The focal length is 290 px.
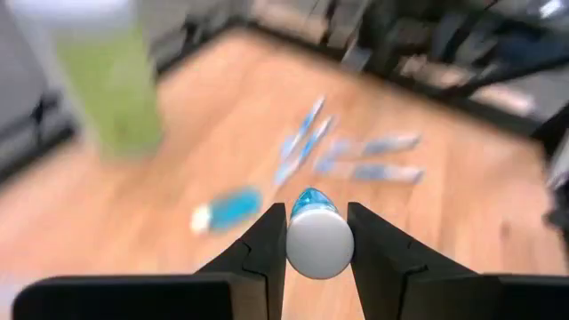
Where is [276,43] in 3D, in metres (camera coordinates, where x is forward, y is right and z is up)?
(0.668, -0.025, 0.279)

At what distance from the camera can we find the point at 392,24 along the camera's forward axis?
0.321 metres

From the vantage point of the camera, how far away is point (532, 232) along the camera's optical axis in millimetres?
434

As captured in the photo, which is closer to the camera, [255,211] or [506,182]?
[255,211]

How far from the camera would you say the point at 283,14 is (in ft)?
2.442

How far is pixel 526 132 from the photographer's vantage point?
577 mm

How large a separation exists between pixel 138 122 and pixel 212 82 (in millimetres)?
212

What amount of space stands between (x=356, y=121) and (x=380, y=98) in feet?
0.346

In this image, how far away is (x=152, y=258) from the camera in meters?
0.330

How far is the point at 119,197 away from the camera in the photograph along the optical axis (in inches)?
14.59

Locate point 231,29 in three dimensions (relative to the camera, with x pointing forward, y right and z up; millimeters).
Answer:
(676, -130, 314)

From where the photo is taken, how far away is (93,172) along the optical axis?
388 mm

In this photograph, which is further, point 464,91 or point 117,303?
point 464,91

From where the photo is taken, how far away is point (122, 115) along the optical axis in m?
0.348

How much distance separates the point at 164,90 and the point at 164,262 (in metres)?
0.316

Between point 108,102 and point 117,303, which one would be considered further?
point 108,102

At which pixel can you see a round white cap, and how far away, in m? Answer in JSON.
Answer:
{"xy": [317, 239], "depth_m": 0.092}

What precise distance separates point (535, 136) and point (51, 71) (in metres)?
0.803
